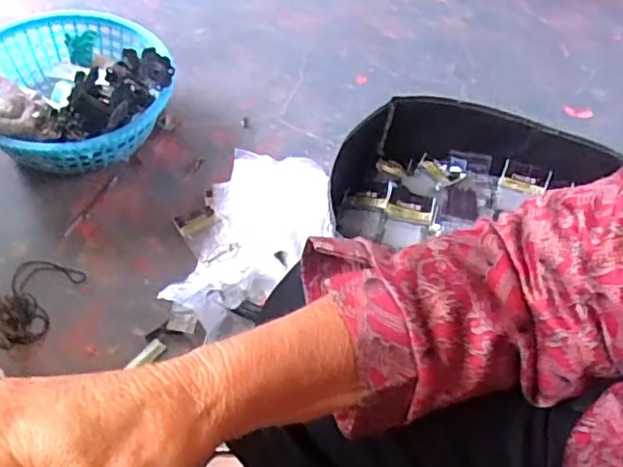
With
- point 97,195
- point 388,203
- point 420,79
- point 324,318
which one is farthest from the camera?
point 420,79

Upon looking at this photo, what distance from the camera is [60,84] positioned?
1059 millimetres

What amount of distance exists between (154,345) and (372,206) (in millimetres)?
349

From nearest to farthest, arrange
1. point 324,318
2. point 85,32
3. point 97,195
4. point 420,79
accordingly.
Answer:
1. point 324,318
2. point 97,195
3. point 85,32
4. point 420,79

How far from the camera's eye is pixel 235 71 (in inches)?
45.59

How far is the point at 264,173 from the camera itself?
93.7 centimetres

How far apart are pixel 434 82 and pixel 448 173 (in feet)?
1.17

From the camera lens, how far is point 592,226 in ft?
0.88

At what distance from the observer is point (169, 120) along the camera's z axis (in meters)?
1.06

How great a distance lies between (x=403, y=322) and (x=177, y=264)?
649mm

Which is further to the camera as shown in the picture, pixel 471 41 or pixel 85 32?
pixel 471 41

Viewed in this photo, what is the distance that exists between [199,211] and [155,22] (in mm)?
482

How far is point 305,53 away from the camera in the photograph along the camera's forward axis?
1.21m

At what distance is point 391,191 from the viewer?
0.87 metres

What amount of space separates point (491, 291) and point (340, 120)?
84.8 centimetres

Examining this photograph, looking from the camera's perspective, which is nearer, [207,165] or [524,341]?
[524,341]

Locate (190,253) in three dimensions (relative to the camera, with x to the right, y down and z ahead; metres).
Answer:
(-0.177, 0.029, 0.895)

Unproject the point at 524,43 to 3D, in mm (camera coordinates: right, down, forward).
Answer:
(464, -413, 1327)

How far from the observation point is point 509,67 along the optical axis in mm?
1281

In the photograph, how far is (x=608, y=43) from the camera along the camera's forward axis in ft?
4.55

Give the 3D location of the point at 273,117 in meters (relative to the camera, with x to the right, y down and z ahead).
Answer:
(-0.068, -0.209, 1.098)

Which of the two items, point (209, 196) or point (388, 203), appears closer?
point (388, 203)

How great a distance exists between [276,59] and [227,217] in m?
0.41
